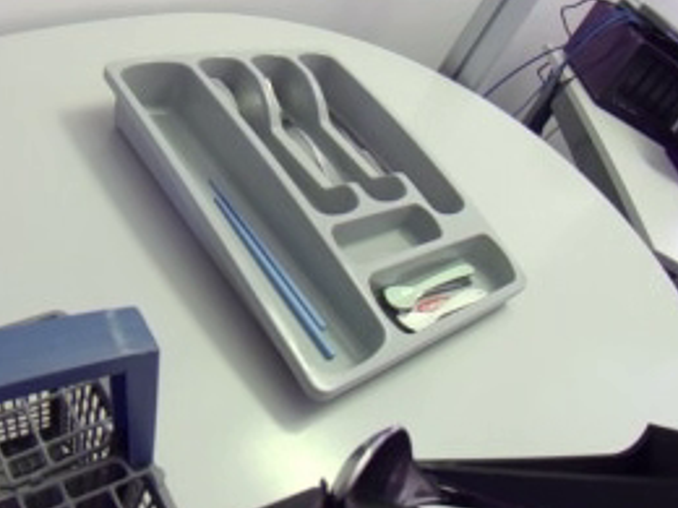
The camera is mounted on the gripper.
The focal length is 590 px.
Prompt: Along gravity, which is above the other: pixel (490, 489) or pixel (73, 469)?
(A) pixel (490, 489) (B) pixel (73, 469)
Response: A

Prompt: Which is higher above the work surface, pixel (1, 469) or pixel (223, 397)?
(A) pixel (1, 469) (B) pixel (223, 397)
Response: A

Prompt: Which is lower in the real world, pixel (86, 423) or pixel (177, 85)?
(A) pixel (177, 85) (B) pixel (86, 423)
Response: A

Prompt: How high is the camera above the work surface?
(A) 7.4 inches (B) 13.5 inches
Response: B

